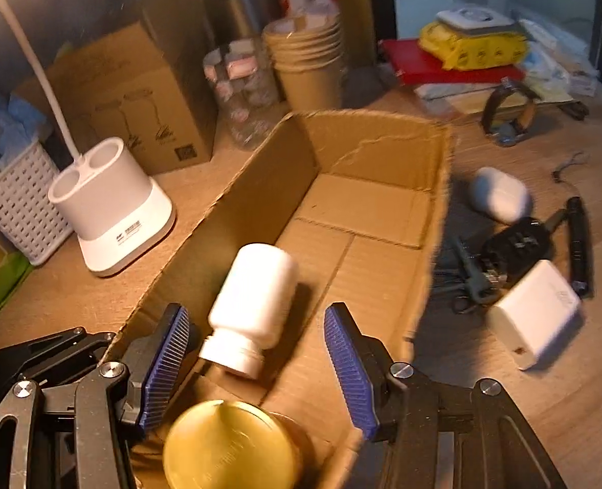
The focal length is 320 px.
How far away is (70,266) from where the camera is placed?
0.27 m

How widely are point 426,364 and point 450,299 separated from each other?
4.8 cm

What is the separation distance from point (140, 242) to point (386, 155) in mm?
221

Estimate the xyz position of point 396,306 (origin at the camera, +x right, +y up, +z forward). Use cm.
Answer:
(6.3, -4.1, 19.8)

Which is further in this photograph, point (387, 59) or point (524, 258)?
point (387, 59)

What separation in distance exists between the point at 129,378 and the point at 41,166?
0.29 metres

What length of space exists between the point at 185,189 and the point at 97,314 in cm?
15.3

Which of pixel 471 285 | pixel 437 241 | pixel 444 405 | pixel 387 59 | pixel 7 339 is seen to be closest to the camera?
pixel 444 405

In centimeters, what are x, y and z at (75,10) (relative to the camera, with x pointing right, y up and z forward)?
(-23.7, 25.8, 20.6)

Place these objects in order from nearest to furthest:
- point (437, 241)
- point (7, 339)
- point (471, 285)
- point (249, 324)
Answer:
point (437, 241)
point (249, 324)
point (471, 285)
point (7, 339)

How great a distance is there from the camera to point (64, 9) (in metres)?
0.20

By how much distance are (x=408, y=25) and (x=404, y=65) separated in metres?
1.76

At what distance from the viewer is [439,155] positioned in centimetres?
20.7

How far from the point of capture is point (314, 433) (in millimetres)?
161

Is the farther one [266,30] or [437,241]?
[266,30]

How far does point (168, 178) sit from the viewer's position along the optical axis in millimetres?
320

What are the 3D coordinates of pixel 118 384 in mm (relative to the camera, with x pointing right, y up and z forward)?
(-47, -39, 68)

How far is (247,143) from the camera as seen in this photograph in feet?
1.01

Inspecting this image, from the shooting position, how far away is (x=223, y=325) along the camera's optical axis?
0.17m

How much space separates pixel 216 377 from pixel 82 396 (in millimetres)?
140

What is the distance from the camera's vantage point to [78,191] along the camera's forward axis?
225mm

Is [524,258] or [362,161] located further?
[362,161]

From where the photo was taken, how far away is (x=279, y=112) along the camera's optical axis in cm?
29.9
